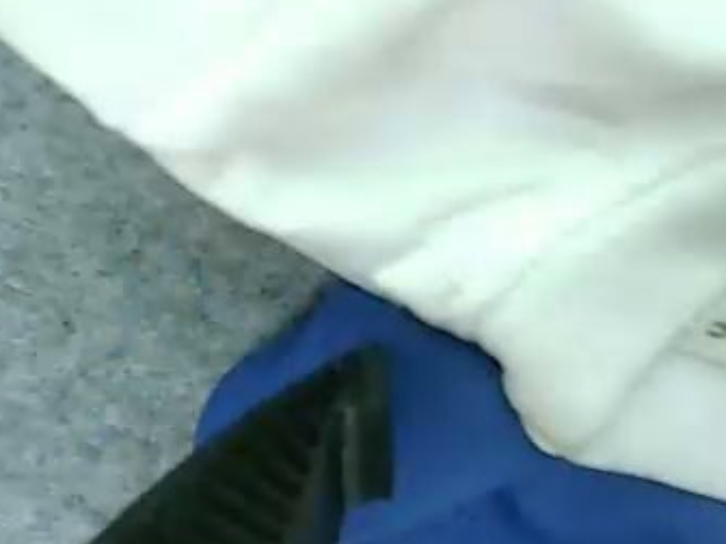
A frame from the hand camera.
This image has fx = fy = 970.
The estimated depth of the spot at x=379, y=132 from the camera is 11.2 cm.
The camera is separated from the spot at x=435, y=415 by 12.8 cm.
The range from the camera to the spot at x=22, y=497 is 17.9 cm.
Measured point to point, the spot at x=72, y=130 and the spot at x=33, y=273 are 2.5 cm apart.
